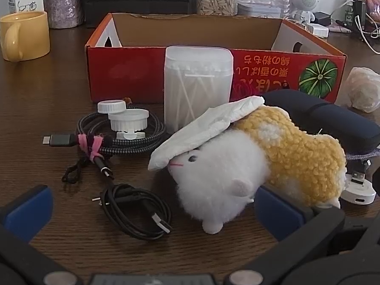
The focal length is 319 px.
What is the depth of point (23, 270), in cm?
6.1
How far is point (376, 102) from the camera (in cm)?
35.0
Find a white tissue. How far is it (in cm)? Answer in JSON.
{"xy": [208, 129], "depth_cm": 23.2}
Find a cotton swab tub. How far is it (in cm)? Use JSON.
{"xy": [197, 89], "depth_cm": 29.4}
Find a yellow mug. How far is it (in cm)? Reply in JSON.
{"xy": [24, 36], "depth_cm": 51.6}
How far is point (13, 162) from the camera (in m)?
0.28
